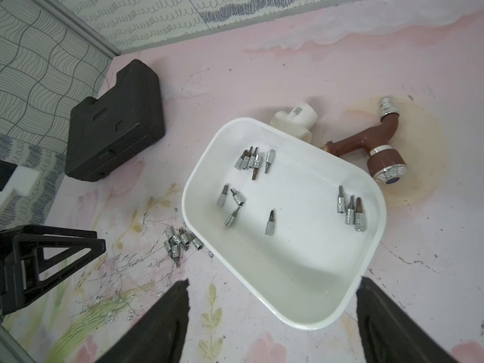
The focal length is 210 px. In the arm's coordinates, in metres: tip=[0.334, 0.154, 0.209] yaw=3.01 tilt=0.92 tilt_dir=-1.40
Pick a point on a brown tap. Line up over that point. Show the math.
Brown tap: at (363, 141)
Going straight down, the gripper lands at: (329, 274)
Gap right in the picture ~ 0.060 m
Gap up in the picture ~ 0.145 m
Picture right, in the arm's axes = (cos(yaw), sin(yaw)) = (cos(3.01), sin(3.01)) = (-0.991, 0.131)
Picture up, in the arm's axes = (-sin(yaw), cos(yaw)) = (-0.131, -0.991)
Move = gap right * picture right + gap up * picture up = 0.060 * (-0.991, 0.131) + 0.145 * (-0.131, -0.991) = (-0.078, -0.136) m
Goal = tip + move = (0.334, 0.154) + (-0.078, -0.136) = (0.256, 0.018) m
Distance to move = sqrt((-0.078)**2 + (-0.136)**2) = 0.157 m
Lined up to begin with (within 0.02 m)? 0.157 >= 0.02, so no
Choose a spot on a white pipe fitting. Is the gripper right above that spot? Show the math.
White pipe fitting: at (294, 118)
Going straight down, the gripper lands at: (329, 274)
Gap right in the picture ~ -0.024 m
Gap up in the picture ~ 0.190 m
Picture right, in the arm's axes = (cos(yaw), sin(yaw)) = (cos(3.01), sin(3.01)) = (-0.991, 0.131)
Picture up, in the arm's axes = (-sin(yaw), cos(yaw)) = (-0.131, -0.991)
Move = gap right * picture right + gap up * picture up = -0.024 * (-0.991, 0.131) + 0.190 * (-0.131, -0.991) = (-0.001, -0.191) m
Goal = tip + move = (0.334, 0.154) + (-0.001, -0.191) = (0.333, -0.037) m
Distance to move = sqrt((-0.001)**2 + (-0.191)**2) = 0.191 m
Lined up (within 0.02 m)? 0.191 >= 0.02, so no
